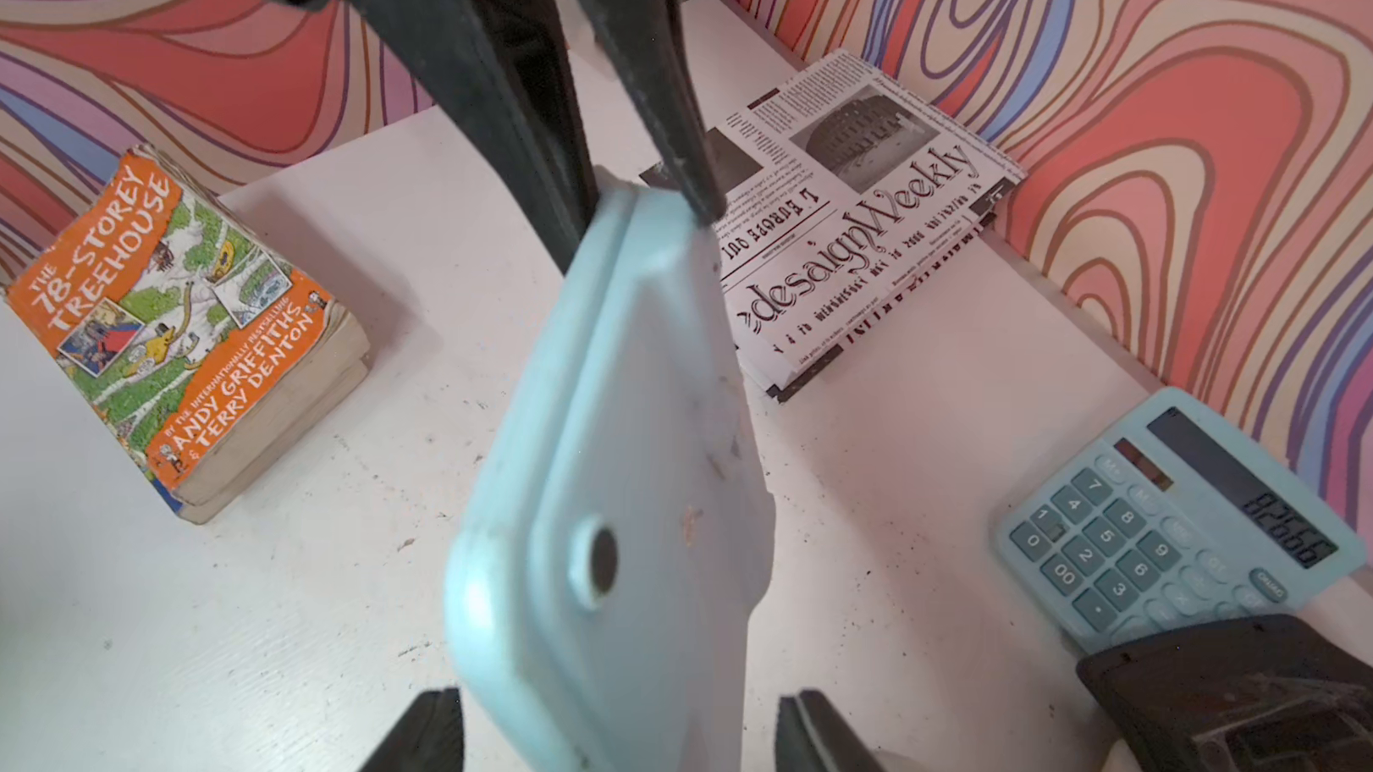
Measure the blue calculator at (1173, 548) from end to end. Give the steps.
Physical size ≈ 15.8 cm
Endpoints: (1070, 635), (1277, 462)
Apparent size = √((1277 - 1070)² + (635 - 462)²) = 270 px
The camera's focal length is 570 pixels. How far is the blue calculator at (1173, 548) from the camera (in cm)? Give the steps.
Depth = focal length × physical size / apparent size = 570 × 15.8 / 270 = 33.4 cm
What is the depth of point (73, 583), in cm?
32.8
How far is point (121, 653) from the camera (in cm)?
31.3
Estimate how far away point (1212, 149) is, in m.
0.343
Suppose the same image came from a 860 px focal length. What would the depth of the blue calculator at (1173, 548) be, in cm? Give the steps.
Depth = focal length × physical size / apparent size = 860 × 15.8 / 270 = 50.3 cm
